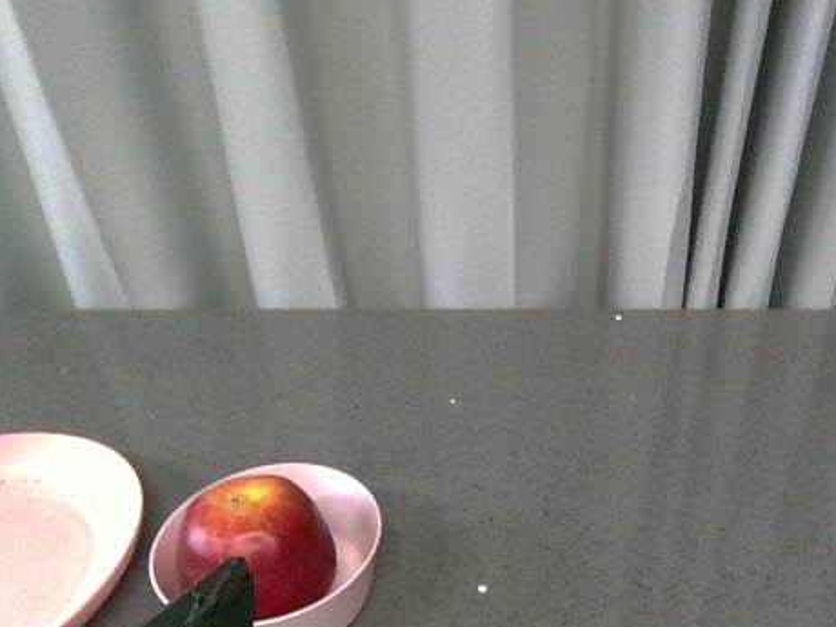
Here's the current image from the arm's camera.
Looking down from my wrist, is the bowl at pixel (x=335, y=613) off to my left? Yes.
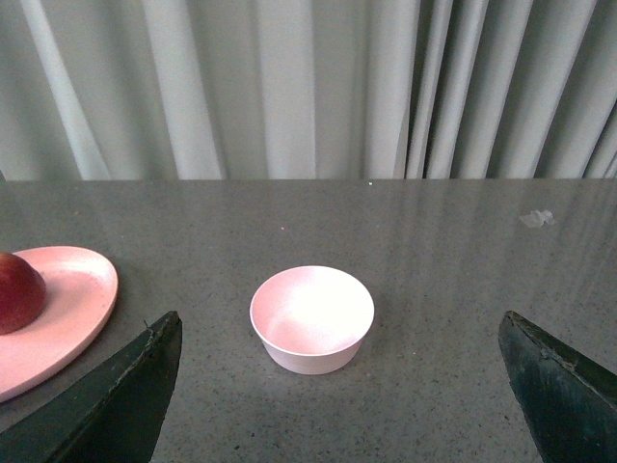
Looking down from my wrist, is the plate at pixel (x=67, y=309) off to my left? Yes.
